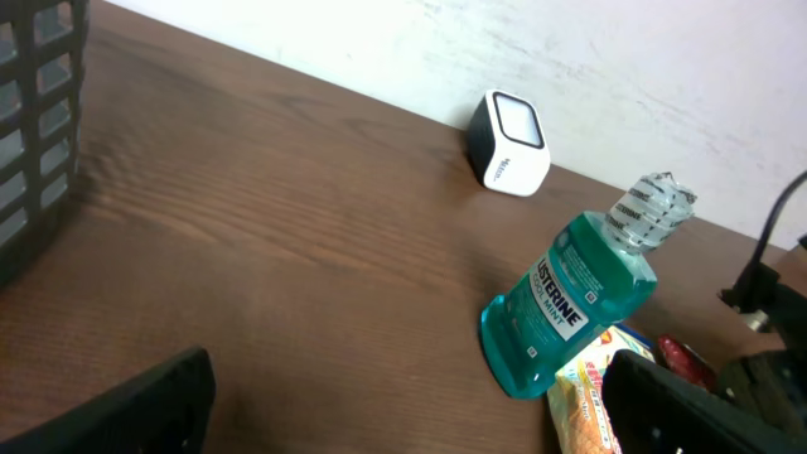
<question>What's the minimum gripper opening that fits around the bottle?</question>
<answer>6.2 centimeters</answer>
